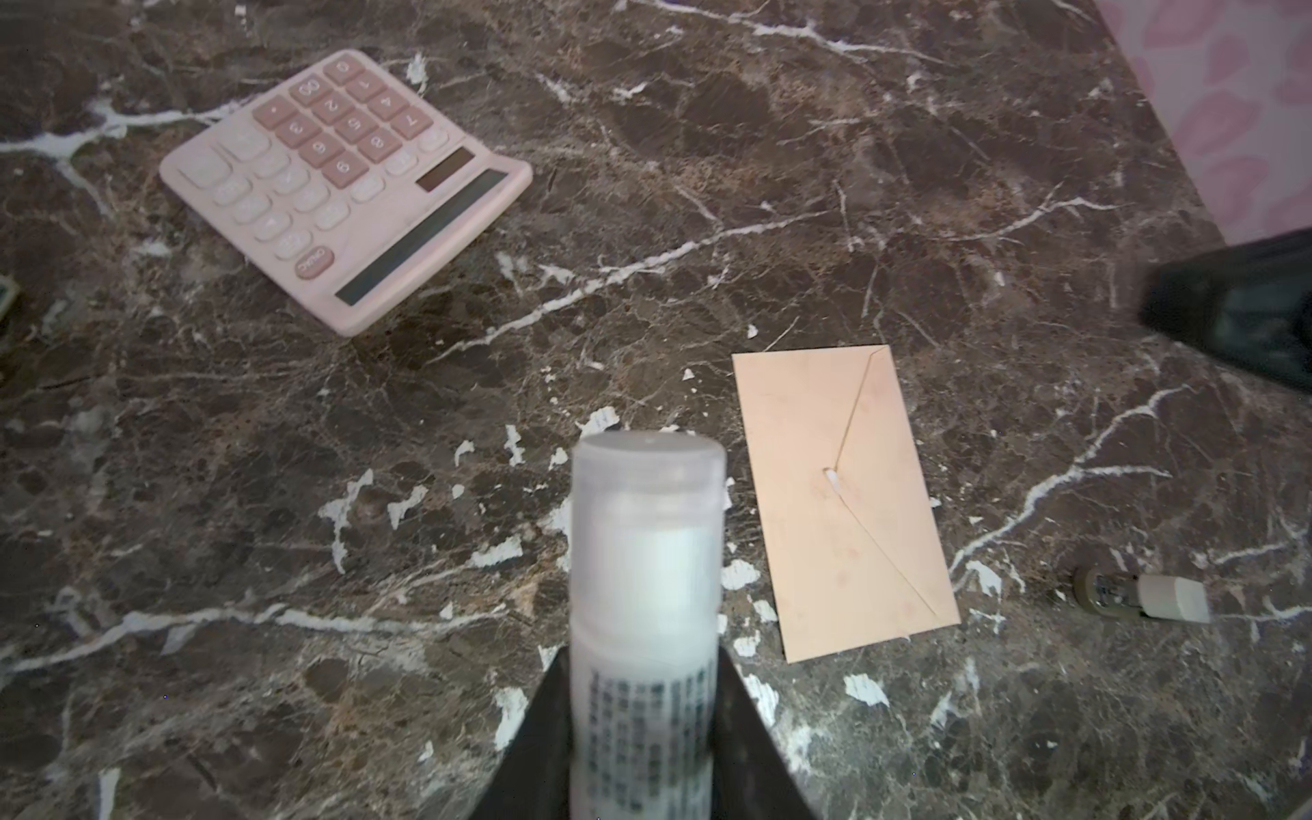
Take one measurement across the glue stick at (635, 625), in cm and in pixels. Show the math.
Physical size ~ 2.3 cm
Edge pixels: (569, 623), (717, 629)
Size in the image = sqrt((717 - 569)**2 + (629 - 623)**2) = 148 px
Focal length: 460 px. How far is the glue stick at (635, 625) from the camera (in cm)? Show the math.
Depth = focal length * physical size / size in the image = 460 * 2.3 / 148 = 7.1 cm
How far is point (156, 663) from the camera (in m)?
0.184
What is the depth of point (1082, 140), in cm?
41.7
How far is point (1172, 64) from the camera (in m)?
0.483
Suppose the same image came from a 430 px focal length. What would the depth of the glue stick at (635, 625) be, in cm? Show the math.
Depth = focal length * physical size / size in the image = 430 * 2.3 / 148 = 6.7 cm
